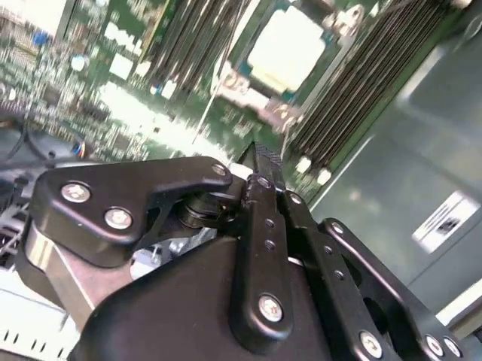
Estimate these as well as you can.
> How far from the pale label located at (444, 219) is the socket located at (242, 80)?
A: 0.044 m
B: 0.287 m
C: 0.153 m
D: 0.082 m
C
> Looking at the picture, what's the actual width of the pale label?
0.014 m
> How wide is the cpu from the gripper's point of view?
A: 0.044 m
B: 0.093 m
A
> The pale label length?
A: 0.019 m
B: 0.033 m
B
> Is the socket nearer to the camera than the pale label, or the other way round?
A: the pale label
B: the socket
A
